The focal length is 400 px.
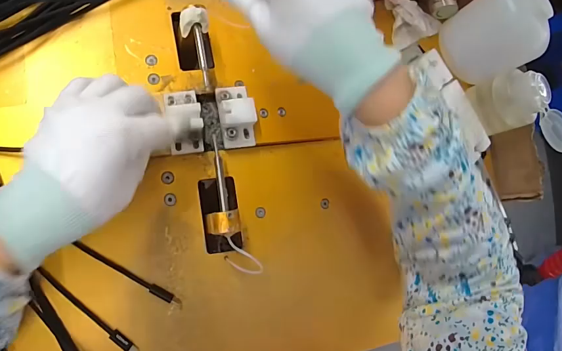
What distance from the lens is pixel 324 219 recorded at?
0.353 metres

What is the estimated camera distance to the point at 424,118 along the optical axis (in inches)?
8.86

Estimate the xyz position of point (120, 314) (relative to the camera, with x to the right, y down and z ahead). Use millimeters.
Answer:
(-122, 109, 283)

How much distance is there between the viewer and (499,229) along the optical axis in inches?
10.40

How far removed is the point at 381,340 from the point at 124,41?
0.373 meters

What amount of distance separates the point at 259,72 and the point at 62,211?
0.695ft

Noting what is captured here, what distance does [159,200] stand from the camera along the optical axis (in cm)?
30.6

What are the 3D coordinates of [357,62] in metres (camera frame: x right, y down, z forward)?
(0.045, -0.062, 0.216)

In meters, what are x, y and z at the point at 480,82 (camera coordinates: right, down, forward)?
(0.234, -0.106, 0.412)

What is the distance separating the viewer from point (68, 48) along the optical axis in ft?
0.982

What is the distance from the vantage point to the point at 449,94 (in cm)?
35.5

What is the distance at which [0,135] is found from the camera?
10.67 inches

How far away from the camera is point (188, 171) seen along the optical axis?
1.034 ft

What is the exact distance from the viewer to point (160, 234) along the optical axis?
0.304 m

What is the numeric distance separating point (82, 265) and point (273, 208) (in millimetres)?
161
